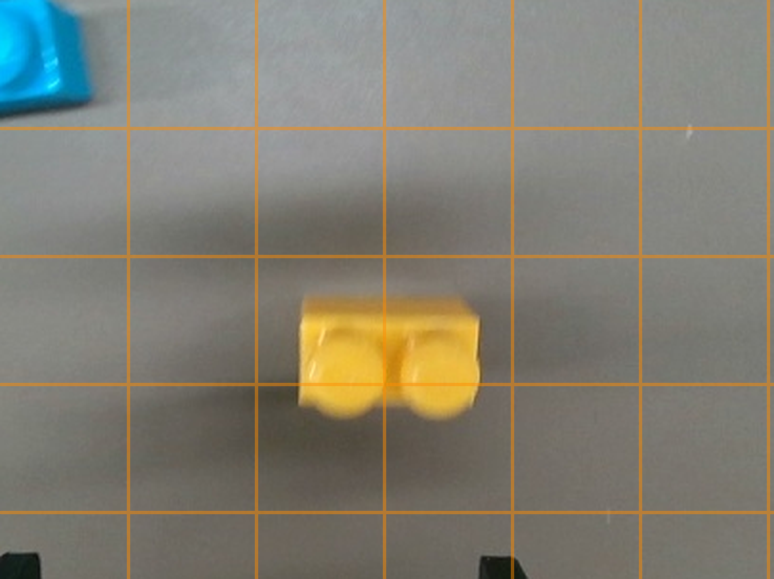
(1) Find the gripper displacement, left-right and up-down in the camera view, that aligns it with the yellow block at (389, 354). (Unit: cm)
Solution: 3.7 cm right / 3.3 cm up
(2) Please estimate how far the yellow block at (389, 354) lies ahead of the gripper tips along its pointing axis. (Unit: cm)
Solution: 9.4 cm
